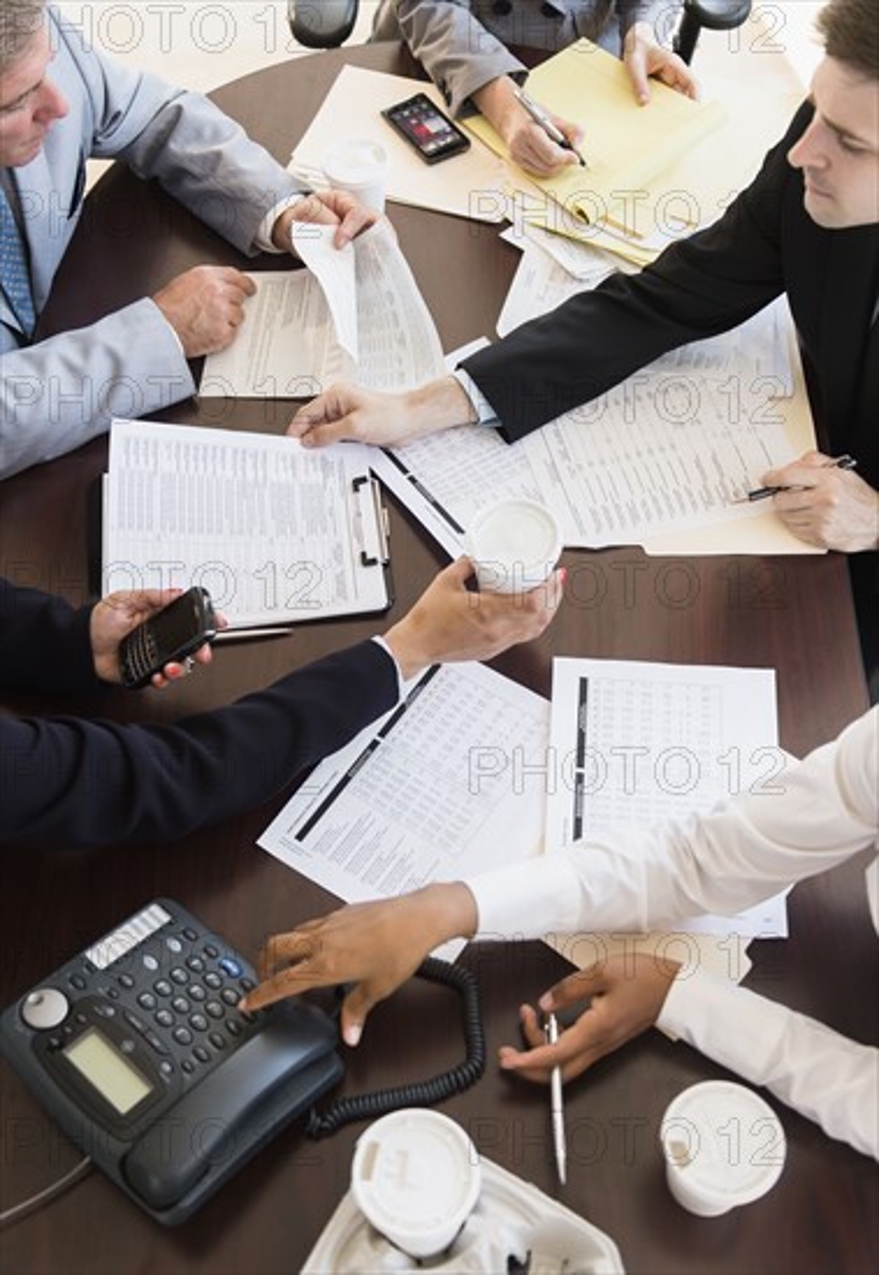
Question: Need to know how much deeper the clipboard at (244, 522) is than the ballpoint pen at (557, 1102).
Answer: 32 centimeters

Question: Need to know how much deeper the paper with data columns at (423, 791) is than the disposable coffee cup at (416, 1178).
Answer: 28 centimeters

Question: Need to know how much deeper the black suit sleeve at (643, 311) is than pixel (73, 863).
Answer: 32 centimeters

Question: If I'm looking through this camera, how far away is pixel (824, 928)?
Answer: 155 centimeters

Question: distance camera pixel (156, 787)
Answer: 156 centimeters

